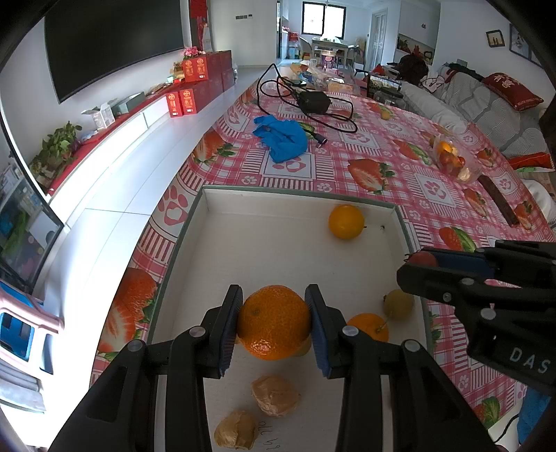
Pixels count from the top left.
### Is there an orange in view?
yes

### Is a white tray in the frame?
yes

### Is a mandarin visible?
yes

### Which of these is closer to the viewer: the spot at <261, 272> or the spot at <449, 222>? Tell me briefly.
the spot at <261, 272>

